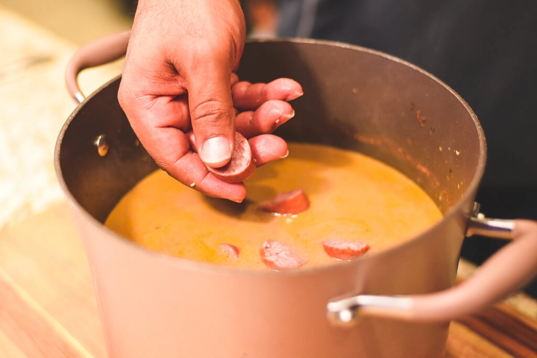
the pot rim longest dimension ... 0.240 m
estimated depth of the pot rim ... 0.419 m
